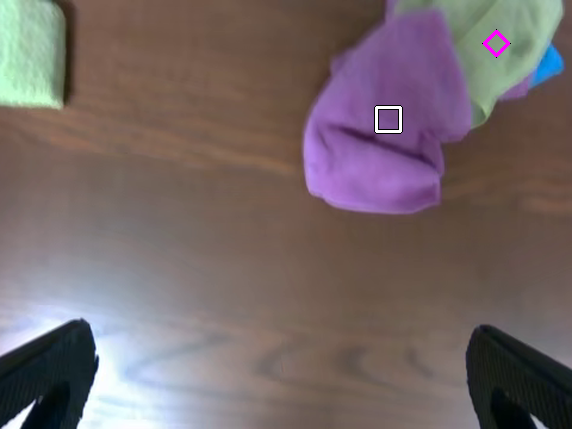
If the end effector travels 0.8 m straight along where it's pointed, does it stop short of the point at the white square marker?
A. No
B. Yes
A
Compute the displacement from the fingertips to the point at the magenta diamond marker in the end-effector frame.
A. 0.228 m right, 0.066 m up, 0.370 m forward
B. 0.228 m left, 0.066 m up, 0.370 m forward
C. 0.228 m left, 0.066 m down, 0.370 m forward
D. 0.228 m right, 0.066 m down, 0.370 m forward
A
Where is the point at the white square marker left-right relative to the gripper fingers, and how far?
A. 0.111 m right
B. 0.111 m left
A
